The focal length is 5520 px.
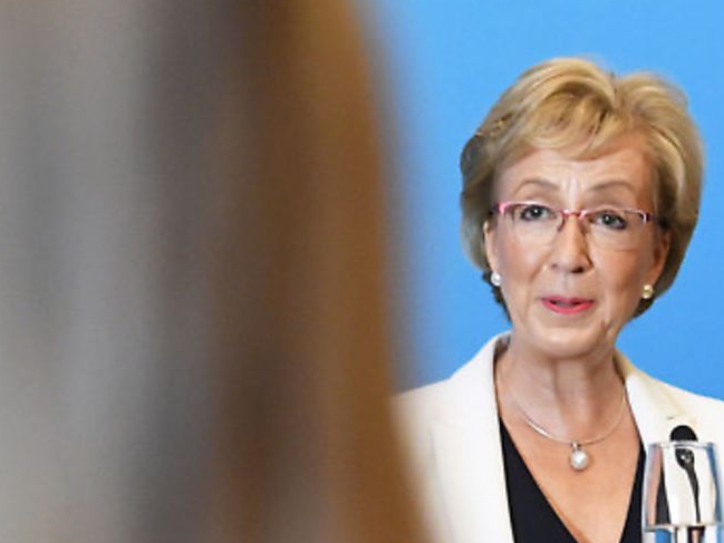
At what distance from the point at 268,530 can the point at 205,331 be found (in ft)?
0.22

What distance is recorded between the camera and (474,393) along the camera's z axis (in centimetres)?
966

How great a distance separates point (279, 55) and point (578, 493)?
7.92 meters

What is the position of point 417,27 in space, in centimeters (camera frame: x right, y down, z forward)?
(11, -47, 1052)

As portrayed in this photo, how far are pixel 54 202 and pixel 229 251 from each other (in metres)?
0.07

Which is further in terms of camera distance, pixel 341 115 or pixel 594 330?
pixel 594 330

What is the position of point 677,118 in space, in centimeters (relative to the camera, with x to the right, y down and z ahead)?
(58, -28, 1014)

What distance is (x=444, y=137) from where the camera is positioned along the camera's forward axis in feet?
34.5

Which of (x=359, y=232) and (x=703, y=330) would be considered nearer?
(x=359, y=232)

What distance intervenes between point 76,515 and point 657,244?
8453 millimetres

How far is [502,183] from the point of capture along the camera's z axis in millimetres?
10000

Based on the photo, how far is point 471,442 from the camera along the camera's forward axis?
373 inches

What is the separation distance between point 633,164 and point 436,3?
78 centimetres

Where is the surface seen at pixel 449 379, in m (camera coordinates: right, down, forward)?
(0.16, 0.20, 9.97)

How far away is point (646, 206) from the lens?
1003cm

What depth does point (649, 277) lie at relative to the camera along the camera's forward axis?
399 inches

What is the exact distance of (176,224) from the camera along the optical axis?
1.75 metres

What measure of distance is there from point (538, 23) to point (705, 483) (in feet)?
12.9

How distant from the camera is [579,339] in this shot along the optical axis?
32.3ft

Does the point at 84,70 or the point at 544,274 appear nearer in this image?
the point at 84,70

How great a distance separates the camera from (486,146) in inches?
393
